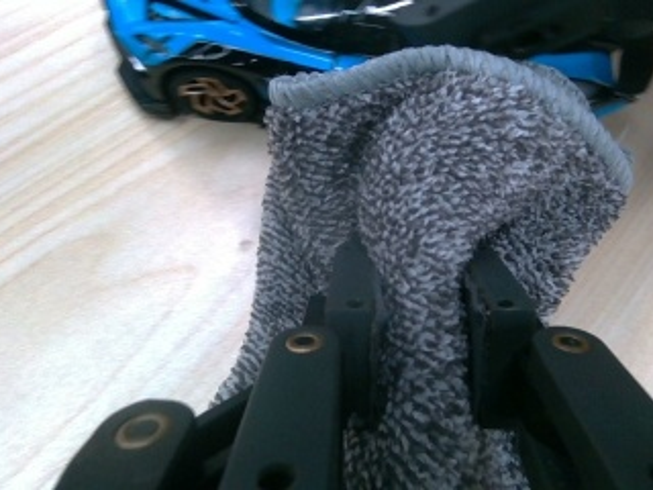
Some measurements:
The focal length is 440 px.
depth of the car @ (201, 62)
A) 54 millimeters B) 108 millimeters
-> B) 108 millimeters
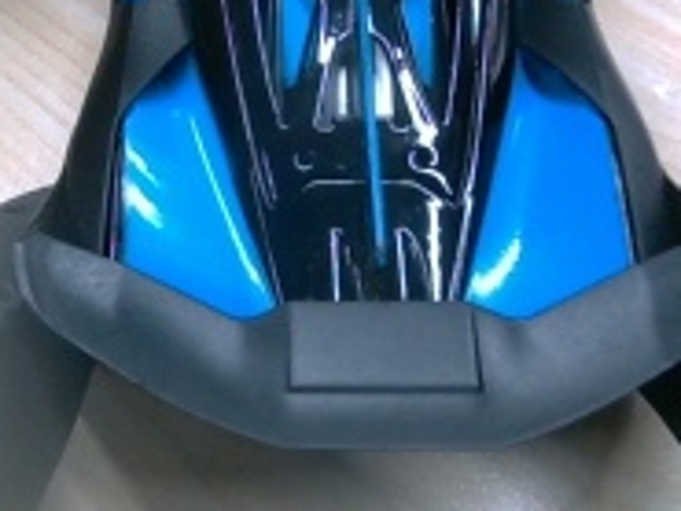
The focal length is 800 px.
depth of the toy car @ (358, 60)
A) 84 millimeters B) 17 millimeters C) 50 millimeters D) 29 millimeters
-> A) 84 millimeters
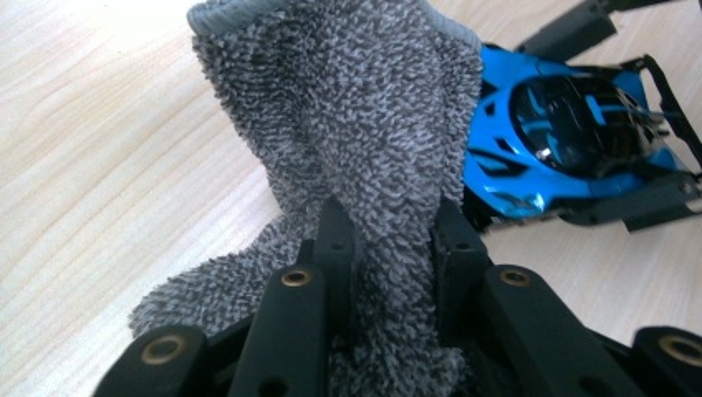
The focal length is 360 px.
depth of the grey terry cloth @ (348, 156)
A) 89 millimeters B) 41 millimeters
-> A) 89 millimeters
